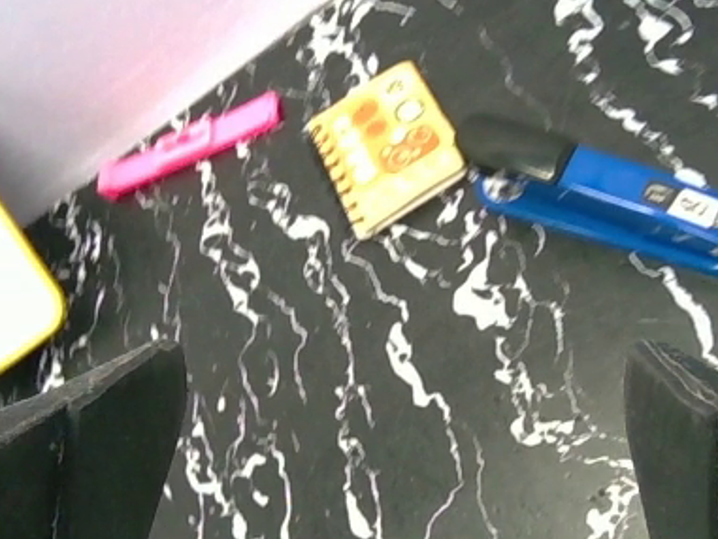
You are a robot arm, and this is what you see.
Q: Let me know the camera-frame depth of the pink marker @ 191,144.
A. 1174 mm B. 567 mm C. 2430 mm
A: B
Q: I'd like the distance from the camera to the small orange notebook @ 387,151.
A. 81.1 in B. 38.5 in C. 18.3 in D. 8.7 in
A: C
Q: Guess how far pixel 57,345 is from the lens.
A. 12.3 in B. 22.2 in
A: B
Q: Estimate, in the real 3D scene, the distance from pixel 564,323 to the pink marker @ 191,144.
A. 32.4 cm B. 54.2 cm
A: A
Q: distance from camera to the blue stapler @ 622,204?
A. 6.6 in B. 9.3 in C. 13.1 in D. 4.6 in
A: C
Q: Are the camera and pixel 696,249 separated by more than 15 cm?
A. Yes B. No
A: A
